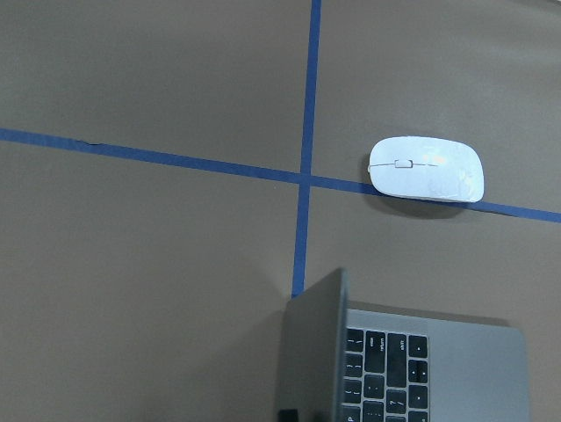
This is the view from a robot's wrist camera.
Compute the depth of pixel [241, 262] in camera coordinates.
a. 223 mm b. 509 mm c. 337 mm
c.
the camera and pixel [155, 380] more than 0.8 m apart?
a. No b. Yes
a.
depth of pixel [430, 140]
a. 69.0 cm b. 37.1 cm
b.
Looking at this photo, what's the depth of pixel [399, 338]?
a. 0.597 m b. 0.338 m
b.
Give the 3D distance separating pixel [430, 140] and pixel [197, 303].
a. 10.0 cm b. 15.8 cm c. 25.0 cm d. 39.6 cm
c.
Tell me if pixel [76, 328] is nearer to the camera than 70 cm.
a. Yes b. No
a.
